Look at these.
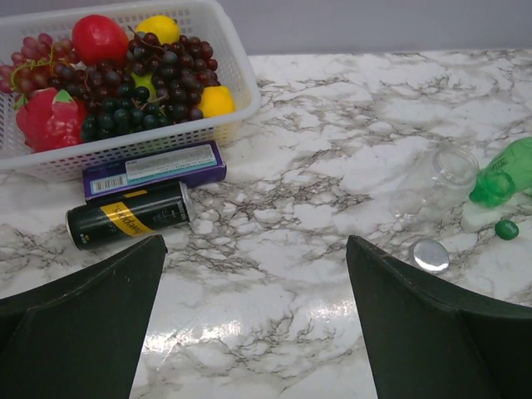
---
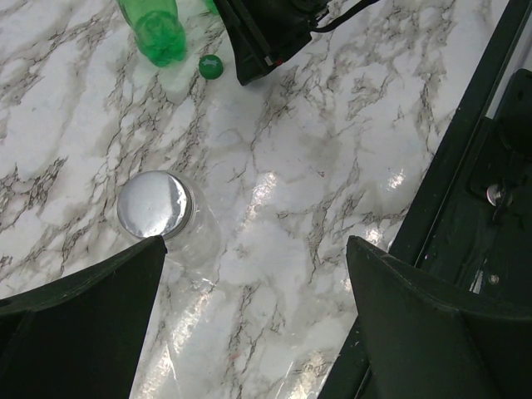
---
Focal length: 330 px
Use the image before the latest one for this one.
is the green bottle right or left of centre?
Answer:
right
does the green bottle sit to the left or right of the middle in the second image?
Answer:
left
